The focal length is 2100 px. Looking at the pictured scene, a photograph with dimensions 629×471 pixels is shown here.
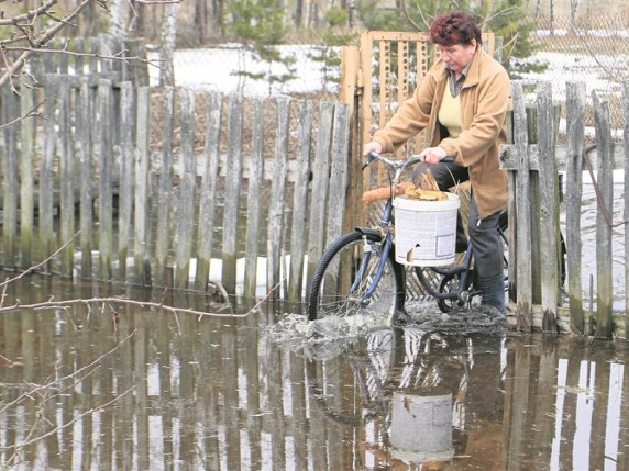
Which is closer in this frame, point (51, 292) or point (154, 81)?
point (51, 292)

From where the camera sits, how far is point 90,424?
10020mm

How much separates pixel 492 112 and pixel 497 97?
0.32ft

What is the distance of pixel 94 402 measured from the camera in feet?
35.0

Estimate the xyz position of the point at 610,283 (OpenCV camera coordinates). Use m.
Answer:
(1.74, 0.28, 12.34)

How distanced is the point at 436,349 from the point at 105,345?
2.00m

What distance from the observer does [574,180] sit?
1234 cm

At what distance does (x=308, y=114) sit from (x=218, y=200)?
814 centimetres

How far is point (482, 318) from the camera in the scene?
13.2m

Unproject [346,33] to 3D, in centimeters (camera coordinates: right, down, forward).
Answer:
(52, -322, 3341)

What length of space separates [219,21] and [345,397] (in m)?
30.0

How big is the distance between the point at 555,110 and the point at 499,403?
2401 millimetres

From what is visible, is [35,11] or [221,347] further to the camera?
[221,347]

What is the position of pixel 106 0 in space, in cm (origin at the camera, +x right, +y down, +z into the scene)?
(-56, -64, 569)

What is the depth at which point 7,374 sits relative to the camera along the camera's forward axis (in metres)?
11.6

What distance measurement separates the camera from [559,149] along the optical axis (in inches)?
490

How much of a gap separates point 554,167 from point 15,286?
474 cm

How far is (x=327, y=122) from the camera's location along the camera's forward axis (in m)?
13.9

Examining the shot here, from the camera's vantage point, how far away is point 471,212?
511 inches

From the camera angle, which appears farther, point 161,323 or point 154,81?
point 154,81

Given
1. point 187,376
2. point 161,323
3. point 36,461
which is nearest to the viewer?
point 36,461

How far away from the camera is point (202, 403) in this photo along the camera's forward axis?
34.8 feet

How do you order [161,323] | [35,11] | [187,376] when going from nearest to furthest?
[35,11] < [187,376] < [161,323]
